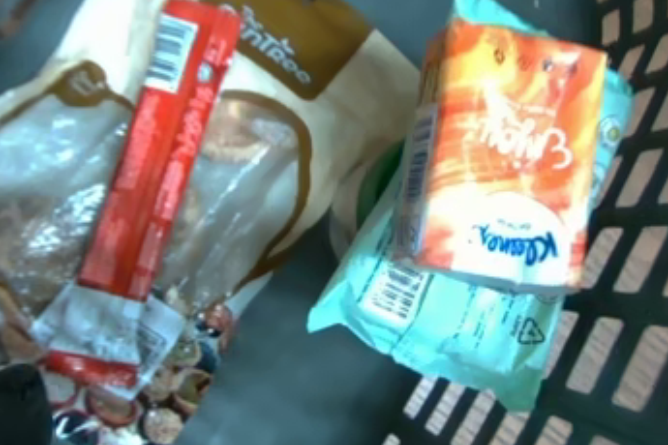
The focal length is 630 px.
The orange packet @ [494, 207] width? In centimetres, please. About 5.6 centimetres.
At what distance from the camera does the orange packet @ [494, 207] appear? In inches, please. About 7.2 inches.
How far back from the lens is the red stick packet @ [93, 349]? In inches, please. About 9.4 inches.
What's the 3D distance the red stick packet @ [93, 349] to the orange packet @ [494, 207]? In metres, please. About 0.163 metres.
